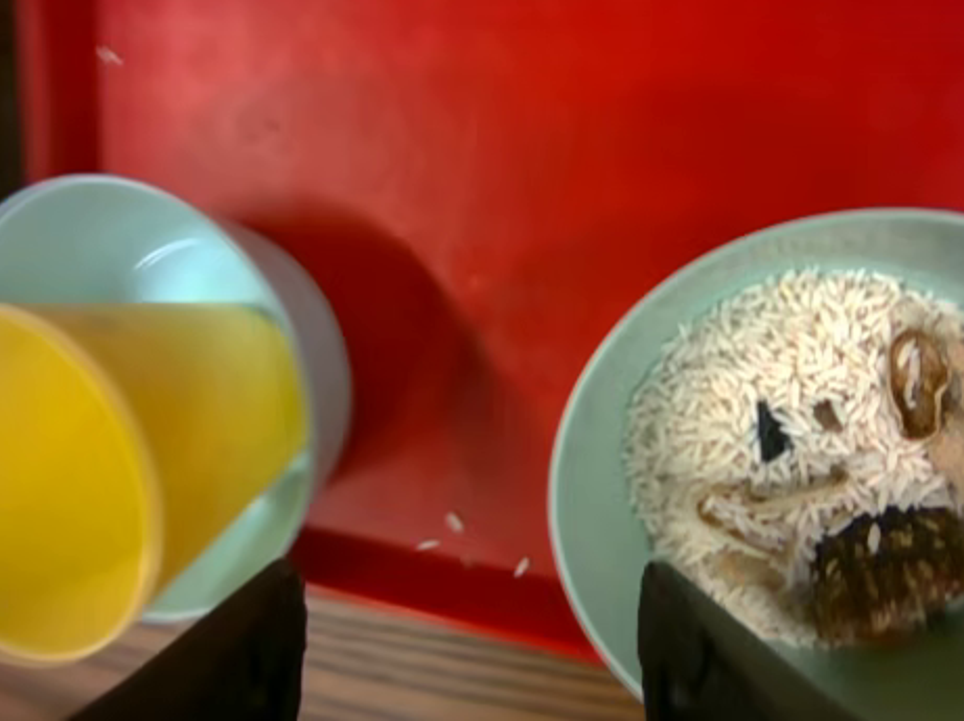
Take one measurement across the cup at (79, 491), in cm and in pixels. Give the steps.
Physical span ≈ 7.3 cm
Endpoints: (79, 306), (79, 657)
Apparent span = 657 - 306 = 351 px
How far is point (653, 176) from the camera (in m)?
0.177
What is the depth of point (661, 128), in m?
0.175
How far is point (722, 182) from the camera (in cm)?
17.3
